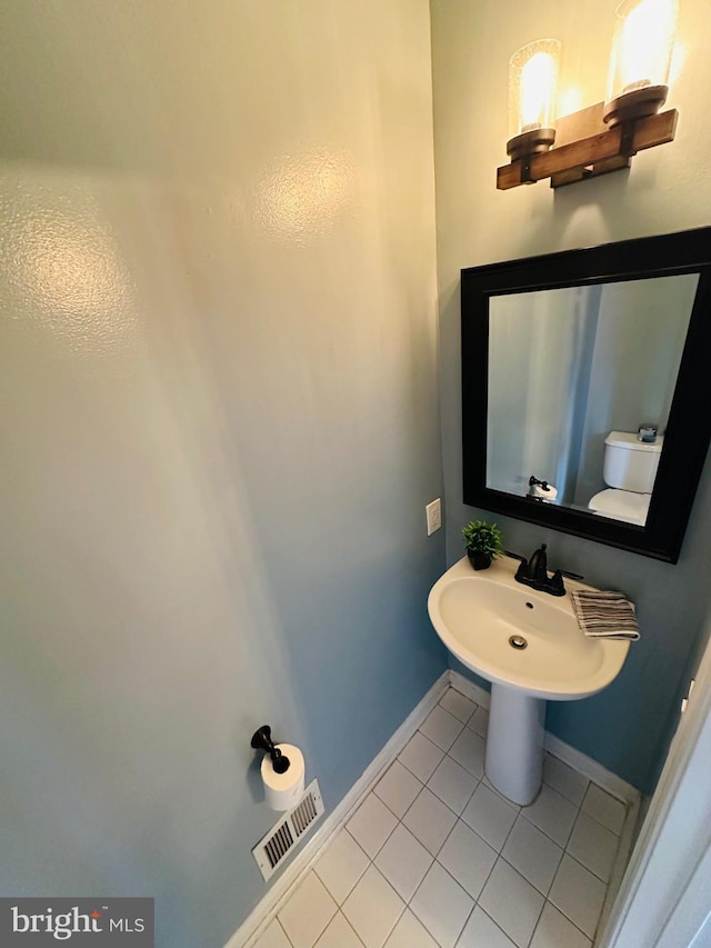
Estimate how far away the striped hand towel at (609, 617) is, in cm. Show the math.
Endpoints: (575, 614), (636, 614)
True span ≈ 18.4 cm
Apparent span = 636 - 575 = 61 px
Focal length ≈ 360 px
Depth = focal length × true span / apparent span = 360 × 18.4 / 61 = 108.6 cm
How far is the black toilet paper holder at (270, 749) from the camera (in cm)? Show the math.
Endpoints: (257, 729), (282, 774)
True span ≈ 13.8 cm
Apparent span = √((282 - 257)² + (774 - 729)²) = 51 px
Depth = focal length × true span / apparent span = 360 × 13.8 / 51 = 97.4 cm
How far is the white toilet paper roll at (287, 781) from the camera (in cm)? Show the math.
Endpoints: (282, 743), (282, 813)
True span ≈ 18.2 cm
Apparent span = 813 - 743 = 70 px
Depth = focal length × true span / apparent span = 360 × 18.2 / 70 = 93.6 cm
